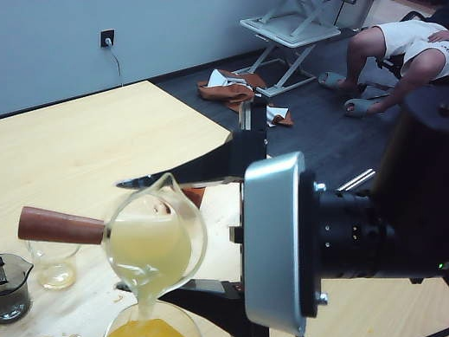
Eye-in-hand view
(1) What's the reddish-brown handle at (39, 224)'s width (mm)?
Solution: 16
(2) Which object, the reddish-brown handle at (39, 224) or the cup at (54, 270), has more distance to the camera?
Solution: cup
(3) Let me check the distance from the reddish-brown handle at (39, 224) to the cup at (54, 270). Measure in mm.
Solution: 326
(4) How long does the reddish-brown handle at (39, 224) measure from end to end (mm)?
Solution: 45
